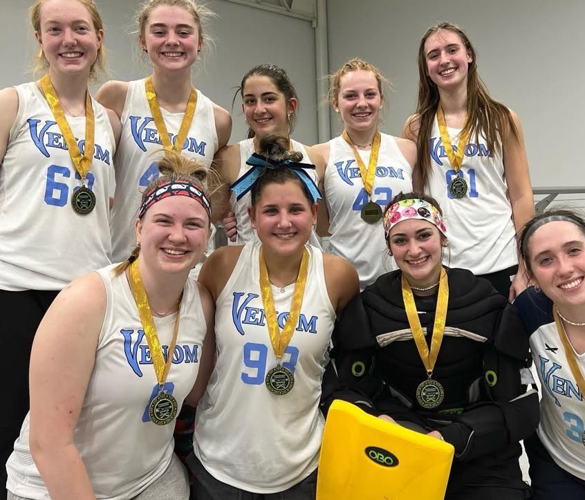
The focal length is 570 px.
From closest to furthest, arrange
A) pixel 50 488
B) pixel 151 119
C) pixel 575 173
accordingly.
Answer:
1. pixel 50 488
2. pixel 151 119
3. pixel 575 173

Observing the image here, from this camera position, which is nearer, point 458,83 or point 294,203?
point 294,203

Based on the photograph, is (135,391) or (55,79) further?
(55,79)

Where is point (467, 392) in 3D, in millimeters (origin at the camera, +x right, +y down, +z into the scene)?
(614, 498, 2008)

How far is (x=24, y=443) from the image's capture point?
5.53 ft

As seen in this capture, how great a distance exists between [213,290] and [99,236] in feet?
1.46

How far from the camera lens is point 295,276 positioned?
6.75 feet

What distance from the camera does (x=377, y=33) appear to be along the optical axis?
10.6 metres

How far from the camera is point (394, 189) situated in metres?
2.50

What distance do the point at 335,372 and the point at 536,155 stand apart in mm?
7594

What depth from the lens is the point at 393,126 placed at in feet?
35.3

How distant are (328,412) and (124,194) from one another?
1207mm

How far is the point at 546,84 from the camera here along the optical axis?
8.28 meters

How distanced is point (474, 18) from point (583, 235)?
832 cm

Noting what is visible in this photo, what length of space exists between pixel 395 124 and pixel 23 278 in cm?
956

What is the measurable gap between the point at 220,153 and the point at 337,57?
9676 millimetres

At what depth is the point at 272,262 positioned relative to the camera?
2047mm

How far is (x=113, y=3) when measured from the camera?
9170 millimetres

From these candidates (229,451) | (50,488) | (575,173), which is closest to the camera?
(50,488)

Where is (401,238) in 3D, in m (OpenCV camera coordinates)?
(0.39, -0.04, 2.02)

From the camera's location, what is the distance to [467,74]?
2.62 meters

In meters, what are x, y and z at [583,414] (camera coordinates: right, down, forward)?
(0.95, 0.54, 1.87)

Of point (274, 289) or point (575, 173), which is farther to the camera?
point (575, 173)
